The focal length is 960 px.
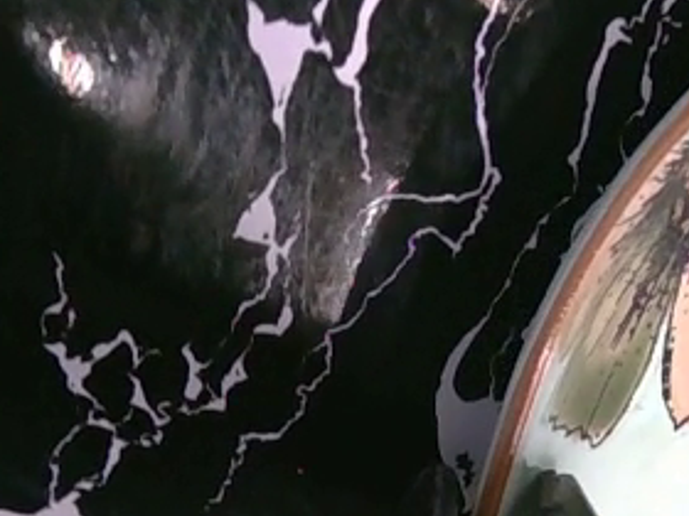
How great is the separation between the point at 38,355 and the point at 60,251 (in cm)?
1.2

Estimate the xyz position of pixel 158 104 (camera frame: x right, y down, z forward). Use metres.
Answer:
(-0.020, -0.017, 0.114)

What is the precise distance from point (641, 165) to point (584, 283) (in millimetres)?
17

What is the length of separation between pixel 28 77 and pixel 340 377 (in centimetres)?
5.4

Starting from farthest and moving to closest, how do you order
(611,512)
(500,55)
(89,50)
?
(611,512)
(500,55)
(89,50)

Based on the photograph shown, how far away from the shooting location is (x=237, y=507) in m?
0.134

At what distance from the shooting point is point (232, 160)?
120 mm

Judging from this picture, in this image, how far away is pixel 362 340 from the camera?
5.33 inches

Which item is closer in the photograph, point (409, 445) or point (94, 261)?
point (94, 261)

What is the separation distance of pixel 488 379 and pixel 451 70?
0.158 feet

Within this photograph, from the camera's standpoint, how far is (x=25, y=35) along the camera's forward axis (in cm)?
10.7

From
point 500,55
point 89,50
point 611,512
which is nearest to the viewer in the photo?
point 89,50

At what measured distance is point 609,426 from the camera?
0.493ft

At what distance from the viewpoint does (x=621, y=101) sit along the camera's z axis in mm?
144

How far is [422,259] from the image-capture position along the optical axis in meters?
0.136

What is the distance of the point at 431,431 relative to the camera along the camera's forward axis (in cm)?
14.6

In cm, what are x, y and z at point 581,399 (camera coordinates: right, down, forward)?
(3.6, 2.2, 14.3)

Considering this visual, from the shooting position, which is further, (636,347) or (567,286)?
(636,347)

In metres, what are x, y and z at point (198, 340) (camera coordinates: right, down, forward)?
(-0.018, 0.011, 0.124)

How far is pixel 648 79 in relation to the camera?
145 millimetres

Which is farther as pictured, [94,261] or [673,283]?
[673,283]

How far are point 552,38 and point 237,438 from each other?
7.0 cm

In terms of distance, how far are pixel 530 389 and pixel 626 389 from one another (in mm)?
28
